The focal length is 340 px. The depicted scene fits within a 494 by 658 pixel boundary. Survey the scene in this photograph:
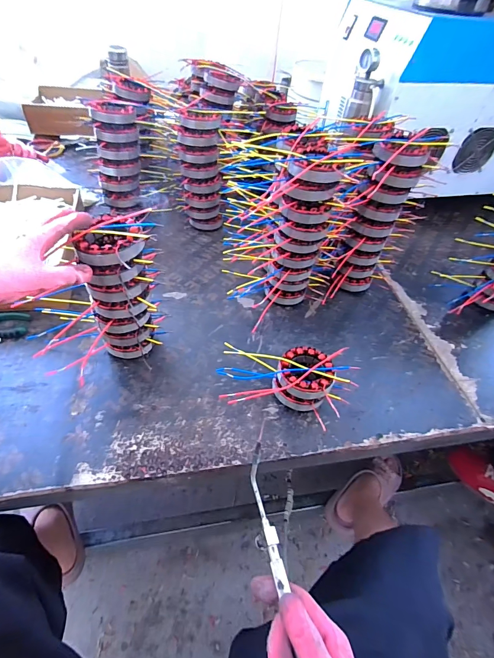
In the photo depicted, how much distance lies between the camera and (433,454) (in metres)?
1.081

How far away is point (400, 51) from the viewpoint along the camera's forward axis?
2.393 ft

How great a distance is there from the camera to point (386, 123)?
0.628 m

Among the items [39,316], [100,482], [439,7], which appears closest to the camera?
[100,482]

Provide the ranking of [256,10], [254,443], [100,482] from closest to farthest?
[100,482]
[254,443]
[256,10]

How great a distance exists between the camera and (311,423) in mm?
534

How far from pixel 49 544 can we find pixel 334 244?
82.3 cm

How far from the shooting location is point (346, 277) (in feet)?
2.347

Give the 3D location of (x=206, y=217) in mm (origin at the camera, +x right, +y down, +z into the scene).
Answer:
(-100, -275, 836)

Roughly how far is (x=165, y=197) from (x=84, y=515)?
2.753 feet

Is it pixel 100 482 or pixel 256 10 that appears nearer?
pixel 100 482

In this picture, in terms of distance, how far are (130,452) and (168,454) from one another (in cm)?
5.3

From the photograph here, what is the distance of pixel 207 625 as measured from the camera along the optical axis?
0.781 meters

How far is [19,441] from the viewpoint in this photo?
0.465 metres

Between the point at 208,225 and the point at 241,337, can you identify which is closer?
the point at 241,337

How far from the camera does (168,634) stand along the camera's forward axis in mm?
770

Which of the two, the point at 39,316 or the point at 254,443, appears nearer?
the point at 254,443

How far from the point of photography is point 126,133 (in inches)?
26.57

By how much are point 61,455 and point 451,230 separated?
108.5 centimetres

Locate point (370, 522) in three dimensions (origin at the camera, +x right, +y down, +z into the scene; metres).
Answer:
(0.246, 0.386, 0.693)

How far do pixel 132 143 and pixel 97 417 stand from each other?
0.552 meters

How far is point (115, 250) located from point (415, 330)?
0.569 meters

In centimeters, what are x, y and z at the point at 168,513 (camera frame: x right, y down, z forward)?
(-21.3, 50.0, 92.2)
